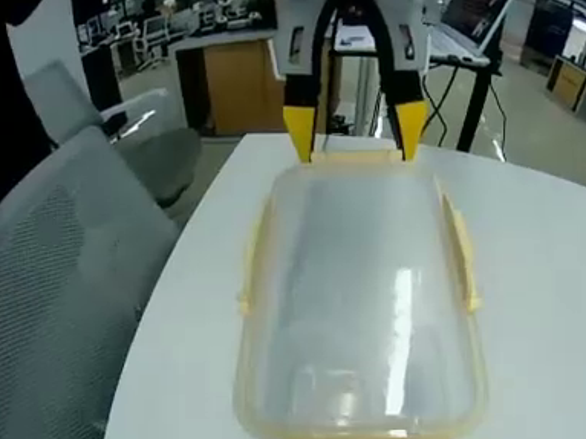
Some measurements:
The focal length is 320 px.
Input: Report the depth difference of point column 556, row 317 with respect to point column 293, row 43. No need to be exact. Tell me briefly.
Output: About 0.05 meters.
Input: What is the distance between point column 293, row 43 and point column 464, row 187, measured point to point? No need to be exact. Tell me briefly.
Output: Somewhere around 0.33 meters.
Input: What's the distance from my viewpoint to point column 156, row 175? No need to be exact. Tell me briefly.
Output: It's about 1.04 meters away.
Input: So how far is point column 517, row 280 from point column 193, row 419? No need to be exact. Tell me briefly.
Output: Estimated: 0.35 meters.
Input: is point column 193, row 419 closer than 0.3 meters to the camera
Return a boolean.
Output: True
Input: How far back from the lens is point column 464, row 162? No need to be exact. Tell me briefly.
Output: 0.45 meters.
Input: does point column 517, row 280 sit closer to the lens than point column 464, row 187 does
Return a boolean.
Output: True
Input: How far from point column 556, row 317 is point column 156, row 175? No need to be exact. Tell me briefly.
Output: Best guess: 1.12 meters.
